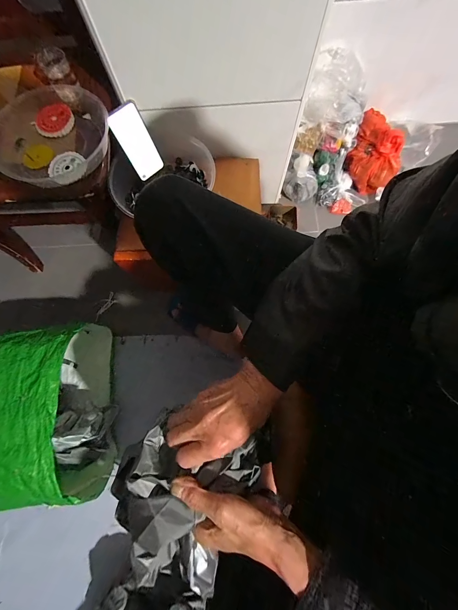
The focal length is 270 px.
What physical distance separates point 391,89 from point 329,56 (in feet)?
1.27

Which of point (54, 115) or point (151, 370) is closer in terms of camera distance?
point (54, 115)

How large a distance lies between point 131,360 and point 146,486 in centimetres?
53.4

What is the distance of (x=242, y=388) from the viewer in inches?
13.72

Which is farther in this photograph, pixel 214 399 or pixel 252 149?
pixel 252 149

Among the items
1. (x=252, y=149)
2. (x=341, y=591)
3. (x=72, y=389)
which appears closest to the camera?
(x=341, y=591)

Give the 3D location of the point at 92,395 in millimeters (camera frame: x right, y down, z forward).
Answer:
(-420, 274, 835)

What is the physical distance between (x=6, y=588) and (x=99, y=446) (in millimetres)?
474

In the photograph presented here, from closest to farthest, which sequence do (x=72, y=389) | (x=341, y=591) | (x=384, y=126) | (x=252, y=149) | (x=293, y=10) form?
1. (x=341, y=591)
2. (x=293, y=10)
3. (x=252, y=149)
4. (x=72, y=389)
5. (x=384, y=126)

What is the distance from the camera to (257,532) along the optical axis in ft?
1.05

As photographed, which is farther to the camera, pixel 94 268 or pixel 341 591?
pixel 94 268

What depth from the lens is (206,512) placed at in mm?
328

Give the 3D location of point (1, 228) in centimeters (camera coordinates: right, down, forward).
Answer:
(-62.2, -21.1, 70.9)

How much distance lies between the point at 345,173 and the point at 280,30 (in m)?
0.51

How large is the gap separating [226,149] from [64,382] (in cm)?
83.9

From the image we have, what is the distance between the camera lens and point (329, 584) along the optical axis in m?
0.30

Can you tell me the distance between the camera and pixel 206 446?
0.32 metres

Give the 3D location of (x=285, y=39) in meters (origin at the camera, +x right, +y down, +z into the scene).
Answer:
(0.122, -0.580, 0.553)

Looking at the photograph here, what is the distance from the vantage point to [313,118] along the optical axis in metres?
0.81

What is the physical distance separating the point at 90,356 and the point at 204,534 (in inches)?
26.16

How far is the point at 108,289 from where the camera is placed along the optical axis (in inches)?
34.82

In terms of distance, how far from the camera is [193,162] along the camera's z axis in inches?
26.17

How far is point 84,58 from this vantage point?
0.58 m
